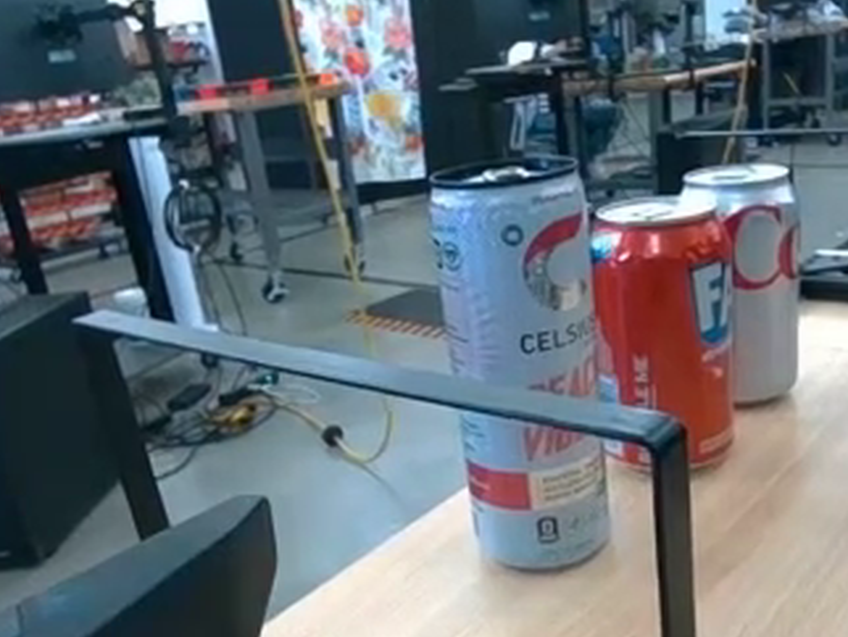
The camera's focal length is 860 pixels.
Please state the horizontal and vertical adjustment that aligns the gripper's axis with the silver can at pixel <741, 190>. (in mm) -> Right: 102 millimeters / up: 1 millimeter.
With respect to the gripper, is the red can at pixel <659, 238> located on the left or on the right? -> Right.
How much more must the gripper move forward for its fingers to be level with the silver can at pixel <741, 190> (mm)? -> 346 millimeters.
